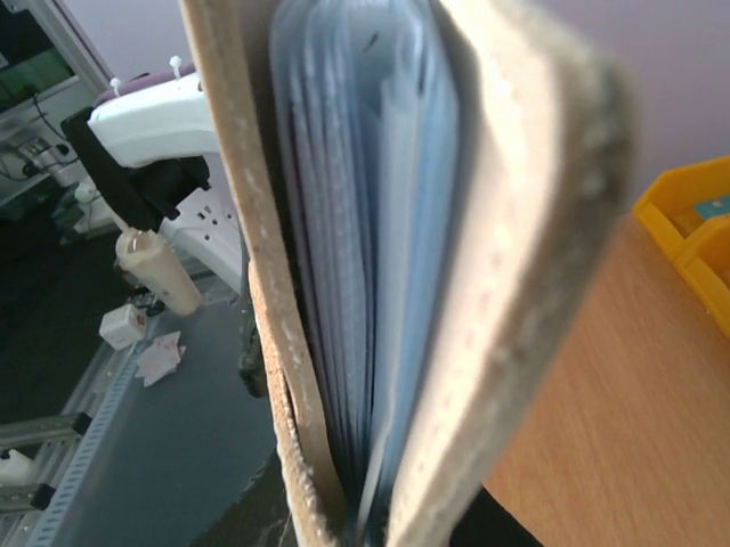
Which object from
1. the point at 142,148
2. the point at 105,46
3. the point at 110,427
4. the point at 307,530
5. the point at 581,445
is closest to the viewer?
the point at 307,530

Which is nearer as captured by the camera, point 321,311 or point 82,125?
point 321,311

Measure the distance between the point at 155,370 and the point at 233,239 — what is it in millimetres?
418

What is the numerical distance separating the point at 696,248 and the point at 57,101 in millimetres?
958

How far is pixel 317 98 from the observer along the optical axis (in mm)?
62

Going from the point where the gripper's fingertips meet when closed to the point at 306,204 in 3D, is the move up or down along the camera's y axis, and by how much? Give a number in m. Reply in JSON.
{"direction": "up", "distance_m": 0.043}

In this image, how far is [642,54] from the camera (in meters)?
0.593

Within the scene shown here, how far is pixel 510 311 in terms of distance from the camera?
0.053 metres

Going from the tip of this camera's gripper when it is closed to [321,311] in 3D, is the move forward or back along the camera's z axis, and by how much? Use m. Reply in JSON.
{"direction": "back", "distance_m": 0.028}

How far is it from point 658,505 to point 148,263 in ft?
2.457

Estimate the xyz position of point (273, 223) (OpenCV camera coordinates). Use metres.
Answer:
(-0.012, -0.006, 0.062)

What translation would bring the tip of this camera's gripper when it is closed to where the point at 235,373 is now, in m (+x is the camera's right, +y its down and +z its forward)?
(-0.198, 0.128, 0.606)

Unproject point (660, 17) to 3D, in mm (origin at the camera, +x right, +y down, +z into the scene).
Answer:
(380, -321, 564)

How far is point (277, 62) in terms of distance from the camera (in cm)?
6.1

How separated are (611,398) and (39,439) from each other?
846 mm

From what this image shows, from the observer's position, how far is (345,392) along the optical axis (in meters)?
0.070

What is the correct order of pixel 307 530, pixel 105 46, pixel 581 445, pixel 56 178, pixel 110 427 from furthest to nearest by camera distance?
pixel 56 178
pixel 110 427
pixel 105 46
pixel 581 445
pixel 307 530

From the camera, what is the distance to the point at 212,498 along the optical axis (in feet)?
1.825

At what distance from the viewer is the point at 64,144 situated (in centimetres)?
77.1

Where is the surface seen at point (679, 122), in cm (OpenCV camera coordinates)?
(46.9, -21.8, 65.4)

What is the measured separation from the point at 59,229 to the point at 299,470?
4663mm

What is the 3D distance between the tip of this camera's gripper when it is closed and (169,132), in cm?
30.8

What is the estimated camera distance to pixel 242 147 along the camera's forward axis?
59mm

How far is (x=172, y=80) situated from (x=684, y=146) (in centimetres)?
72.7

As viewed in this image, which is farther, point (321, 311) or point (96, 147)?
point (96, 147)

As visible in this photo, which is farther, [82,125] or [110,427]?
[110,427]

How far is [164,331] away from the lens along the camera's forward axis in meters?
0.837
